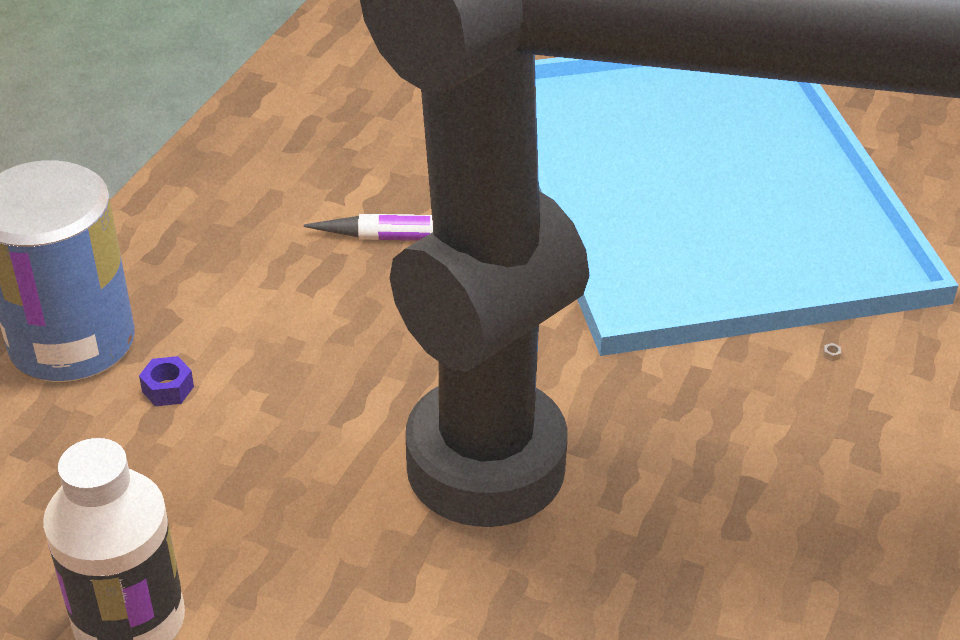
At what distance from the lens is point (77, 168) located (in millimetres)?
851

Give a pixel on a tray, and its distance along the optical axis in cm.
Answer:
(721, 206), 100.5 cm

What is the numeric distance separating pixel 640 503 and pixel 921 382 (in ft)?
0.641

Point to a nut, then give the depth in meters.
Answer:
(163,373), 0.880 meters

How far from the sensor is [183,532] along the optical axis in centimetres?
80.0

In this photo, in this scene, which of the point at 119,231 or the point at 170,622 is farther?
the point at 119,231

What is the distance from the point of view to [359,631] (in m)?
0.755

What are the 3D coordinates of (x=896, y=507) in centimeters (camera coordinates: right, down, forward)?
(22.4, 10.1, 81.8)

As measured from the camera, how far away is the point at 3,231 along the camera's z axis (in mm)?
809

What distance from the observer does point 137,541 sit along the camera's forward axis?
69.2 centimetres

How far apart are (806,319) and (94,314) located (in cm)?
41.9

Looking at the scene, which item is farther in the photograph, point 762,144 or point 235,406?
point 762,144

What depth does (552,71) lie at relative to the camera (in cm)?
111.3

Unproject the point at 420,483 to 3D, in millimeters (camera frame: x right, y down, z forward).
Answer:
(-31, 86, 803)

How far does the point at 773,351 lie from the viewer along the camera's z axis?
90.7 cm

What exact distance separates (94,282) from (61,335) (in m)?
0.037

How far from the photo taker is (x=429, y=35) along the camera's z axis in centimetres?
62.2

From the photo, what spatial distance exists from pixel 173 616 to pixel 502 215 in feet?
0.838

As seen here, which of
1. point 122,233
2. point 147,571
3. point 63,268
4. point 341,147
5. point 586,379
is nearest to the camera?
point 147,571
